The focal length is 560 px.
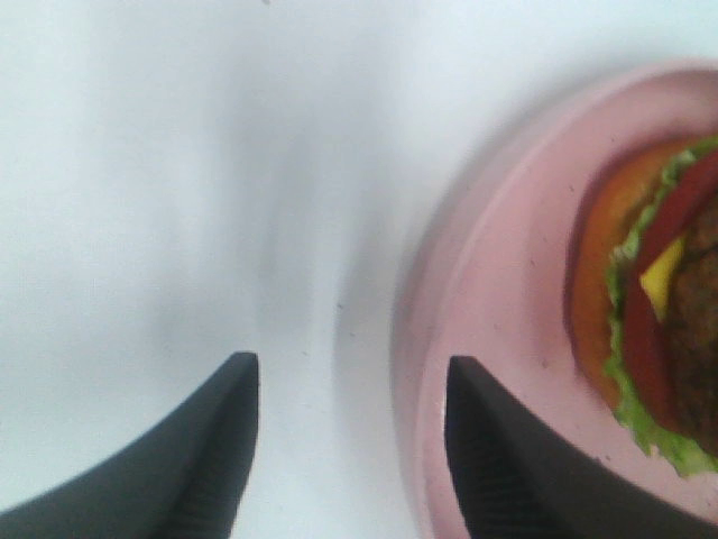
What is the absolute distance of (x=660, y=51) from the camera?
0.688ft

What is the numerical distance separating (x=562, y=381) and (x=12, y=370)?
0.543 ft

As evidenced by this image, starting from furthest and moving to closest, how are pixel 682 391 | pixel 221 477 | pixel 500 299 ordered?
1. pixel 500 299
2. pixel 682 391
3. pixel 221 477

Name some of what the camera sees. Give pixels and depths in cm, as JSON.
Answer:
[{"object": "plate", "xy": [494, 338], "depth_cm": 18.3}, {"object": "burger", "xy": [662, 316], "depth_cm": 16.3}]

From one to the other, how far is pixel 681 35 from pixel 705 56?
0.013 metres

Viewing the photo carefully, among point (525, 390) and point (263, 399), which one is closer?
point (263, 399)

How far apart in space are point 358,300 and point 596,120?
0.102 m

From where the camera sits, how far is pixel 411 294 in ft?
0.578

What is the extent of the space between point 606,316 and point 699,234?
0.036 metres

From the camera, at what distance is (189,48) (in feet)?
0.470

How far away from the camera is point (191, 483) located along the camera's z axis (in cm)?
7.0

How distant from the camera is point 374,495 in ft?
0.582

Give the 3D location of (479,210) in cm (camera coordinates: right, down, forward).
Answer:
(3.8, -1.2, 17.7)

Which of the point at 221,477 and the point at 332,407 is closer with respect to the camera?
the point at 221,477

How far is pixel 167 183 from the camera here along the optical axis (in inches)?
5.70

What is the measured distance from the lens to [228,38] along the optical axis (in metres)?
0.147

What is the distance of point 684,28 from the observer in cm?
21.5

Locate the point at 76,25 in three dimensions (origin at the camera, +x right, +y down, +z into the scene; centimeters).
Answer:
(-6.6, -5.2, 13.3)
